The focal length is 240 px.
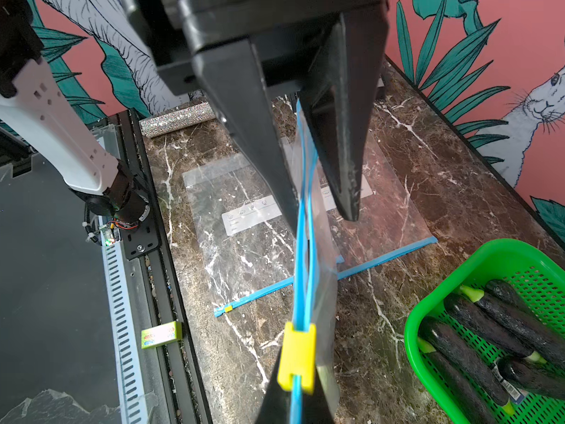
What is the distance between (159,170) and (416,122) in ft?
2.109

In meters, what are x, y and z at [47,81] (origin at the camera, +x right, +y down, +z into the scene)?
(-0.285, -0.147, 0.303)

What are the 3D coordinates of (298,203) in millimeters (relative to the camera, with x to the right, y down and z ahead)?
(7, -3, 108)

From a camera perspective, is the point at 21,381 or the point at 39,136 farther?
the point at 21,381

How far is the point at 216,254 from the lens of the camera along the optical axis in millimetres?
494

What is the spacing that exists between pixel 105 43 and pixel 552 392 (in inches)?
39.81

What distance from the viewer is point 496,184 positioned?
0.499m

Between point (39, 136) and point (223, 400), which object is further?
point (223, 400)

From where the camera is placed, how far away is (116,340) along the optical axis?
0.443 meters

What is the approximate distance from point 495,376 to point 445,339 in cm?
9.4

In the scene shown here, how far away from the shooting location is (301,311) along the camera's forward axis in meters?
0.087

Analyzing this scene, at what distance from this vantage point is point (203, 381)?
40.6 centimetres

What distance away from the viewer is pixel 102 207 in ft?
1.458

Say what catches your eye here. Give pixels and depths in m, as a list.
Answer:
- zipper [301,294]: 0.091 m

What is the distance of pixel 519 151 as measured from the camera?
0.480 meters

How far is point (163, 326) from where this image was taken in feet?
1.367

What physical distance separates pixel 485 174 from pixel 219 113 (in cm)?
63.7
